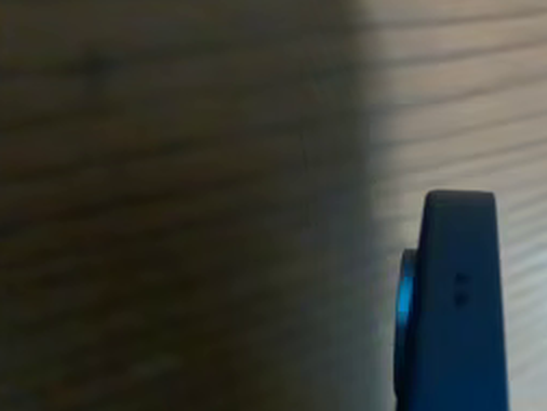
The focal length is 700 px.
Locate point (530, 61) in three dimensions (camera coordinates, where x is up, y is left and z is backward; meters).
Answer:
(0.023, -0.040, -0.105)

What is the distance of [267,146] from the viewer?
0.09 m

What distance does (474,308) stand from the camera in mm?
74

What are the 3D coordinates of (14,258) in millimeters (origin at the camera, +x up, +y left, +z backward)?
(-5, 25, -77)

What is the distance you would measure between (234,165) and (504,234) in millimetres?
53

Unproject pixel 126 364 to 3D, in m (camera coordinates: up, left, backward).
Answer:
(-0.018, 0.016, -0.086)

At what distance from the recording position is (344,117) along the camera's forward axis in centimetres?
9.1

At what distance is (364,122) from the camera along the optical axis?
9.3 centimetres

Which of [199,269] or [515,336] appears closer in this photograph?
[199,269]

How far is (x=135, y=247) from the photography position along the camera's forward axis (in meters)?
0.08

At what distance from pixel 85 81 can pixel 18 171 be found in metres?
0.01

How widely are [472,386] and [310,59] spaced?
0.141ft

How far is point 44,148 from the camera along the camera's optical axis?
0.07 m

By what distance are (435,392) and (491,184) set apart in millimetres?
52

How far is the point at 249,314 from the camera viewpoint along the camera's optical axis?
0.304 ft

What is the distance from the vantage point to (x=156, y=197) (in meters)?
0.08

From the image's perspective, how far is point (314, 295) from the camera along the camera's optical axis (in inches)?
3.82

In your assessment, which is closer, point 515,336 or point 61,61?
point 61,61

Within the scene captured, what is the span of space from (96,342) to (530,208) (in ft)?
0.24

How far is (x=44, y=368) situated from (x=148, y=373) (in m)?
0.01
